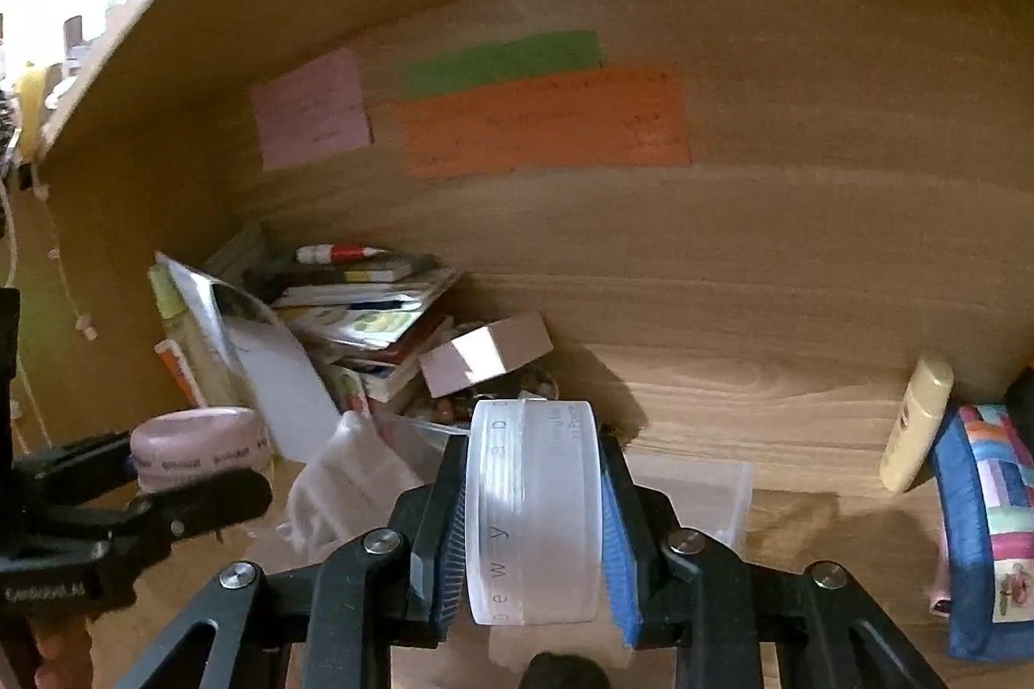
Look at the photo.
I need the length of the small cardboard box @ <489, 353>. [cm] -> About 9.4 cm
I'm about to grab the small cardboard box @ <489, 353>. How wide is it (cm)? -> About 3.3 cm
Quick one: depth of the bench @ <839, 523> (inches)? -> About 9.8 in
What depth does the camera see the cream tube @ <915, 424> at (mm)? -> About 222 mm
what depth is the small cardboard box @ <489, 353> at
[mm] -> About 304 mm
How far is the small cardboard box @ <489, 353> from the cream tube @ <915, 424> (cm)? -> About 28.1 cm
